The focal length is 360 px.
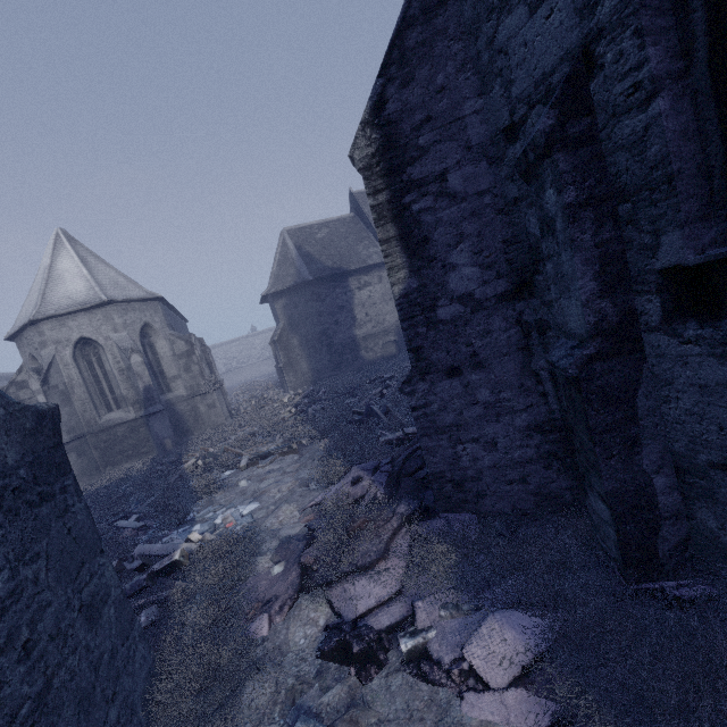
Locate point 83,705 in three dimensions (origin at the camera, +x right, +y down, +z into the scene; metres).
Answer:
(-2.09, 2.56, 2.71)

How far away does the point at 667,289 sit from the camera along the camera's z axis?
268cm

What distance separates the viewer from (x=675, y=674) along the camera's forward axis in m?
2.33

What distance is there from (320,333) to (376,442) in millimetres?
17104

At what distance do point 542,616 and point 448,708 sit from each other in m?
1.03

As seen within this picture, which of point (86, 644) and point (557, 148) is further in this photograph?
point (86, 644)

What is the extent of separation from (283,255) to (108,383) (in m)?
14.2

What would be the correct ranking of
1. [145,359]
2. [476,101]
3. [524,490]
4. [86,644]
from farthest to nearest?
[145,359], [524,490], [476,101], [86,644]

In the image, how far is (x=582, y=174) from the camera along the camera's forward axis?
9.17 ft

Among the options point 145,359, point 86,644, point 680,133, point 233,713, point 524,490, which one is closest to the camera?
point 680,133

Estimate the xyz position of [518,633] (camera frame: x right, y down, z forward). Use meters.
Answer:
(1.26, 2.19, 2.96)

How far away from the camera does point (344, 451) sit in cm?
896

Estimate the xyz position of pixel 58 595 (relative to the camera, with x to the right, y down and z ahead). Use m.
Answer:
(-2.43, 1.85, 2.89)

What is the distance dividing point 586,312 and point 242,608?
4940mm

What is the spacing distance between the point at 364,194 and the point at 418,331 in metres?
27.6

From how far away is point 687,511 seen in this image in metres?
3.06

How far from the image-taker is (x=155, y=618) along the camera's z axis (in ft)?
14.5

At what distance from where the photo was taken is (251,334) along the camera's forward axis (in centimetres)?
7850

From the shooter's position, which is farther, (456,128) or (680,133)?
(456,128)

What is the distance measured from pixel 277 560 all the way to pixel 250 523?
76.5 inches

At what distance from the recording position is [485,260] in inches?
156

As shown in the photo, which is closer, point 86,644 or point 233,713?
point 86,644

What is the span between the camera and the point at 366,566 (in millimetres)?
4352
